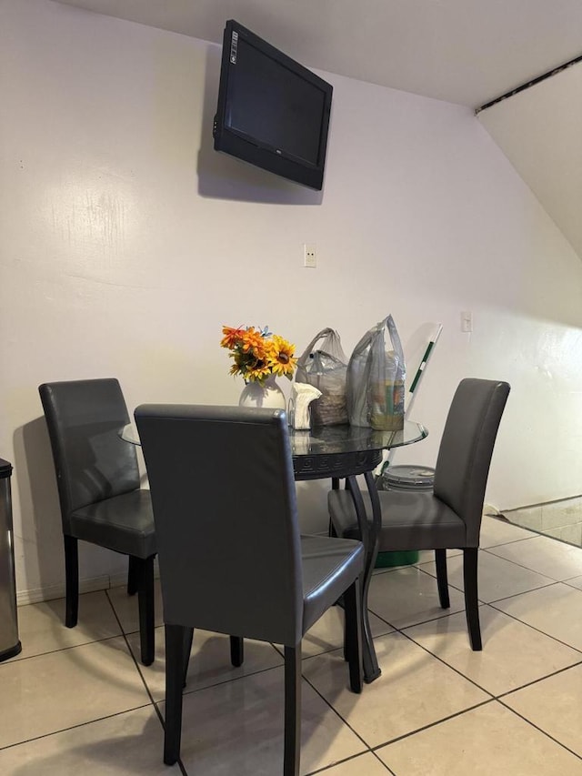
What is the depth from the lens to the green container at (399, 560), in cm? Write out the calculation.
Edges: (375, 561), (419, 558)
True size across the view ~ 21.2 cm
Size in pixels = sqrt((419 - 375)**2 + (561 - 558)**2) = 44 px
Focal length ~ 570 px
Distance from the camera = focal length * true size / size in pixels = 570 * 21.2 / 44 = 274.6 cm
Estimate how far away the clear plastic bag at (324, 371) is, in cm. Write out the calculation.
Edges: (324, 328), (323, 427)
True size across the view ~ 35.6 cm
Size in pixels = sqrt((324 - 323)**2 + (427 - 328)**2) = 99 px
Distance from the camera = focal length * true size / size in pixels = 570 * 35.6 / 99 = 205.0 cm
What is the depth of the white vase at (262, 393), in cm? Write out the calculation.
Edges: (239, 400), (285, 400)
True size across the view ~ 15.6 cm
Size in pixels = 285 - 239 = 46 px
Distance from the camera = focal length * true size / size in pixels = 570 * 15.6 / 46 = 193.3 cm
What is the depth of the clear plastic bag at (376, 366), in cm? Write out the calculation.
Edges: (387, 315), (383, 431)
True size across the view ~ 39.5 cm
Size in pixels = sqrt((387 - 383)**2 + (431 - 315)**2) = 116 px
Distance from the camera = focal length * true size / size in pixels = 570 * 39.5 / 116 = 194.1 cm
